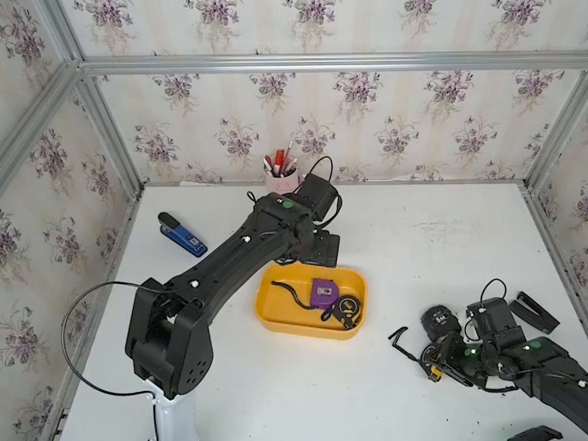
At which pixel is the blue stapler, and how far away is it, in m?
(173, 230), 1.077 m
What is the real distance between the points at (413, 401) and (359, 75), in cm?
75.5
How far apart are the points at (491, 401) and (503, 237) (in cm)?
44.7
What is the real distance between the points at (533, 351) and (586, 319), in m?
0.507
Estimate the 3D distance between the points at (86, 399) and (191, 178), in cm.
64.3
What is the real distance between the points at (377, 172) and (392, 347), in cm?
54.3
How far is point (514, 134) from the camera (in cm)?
116.0
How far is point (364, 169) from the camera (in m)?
1.244
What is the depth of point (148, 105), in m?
1.070
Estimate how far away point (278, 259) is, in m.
0.791
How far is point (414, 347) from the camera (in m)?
0.912
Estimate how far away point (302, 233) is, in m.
0.641
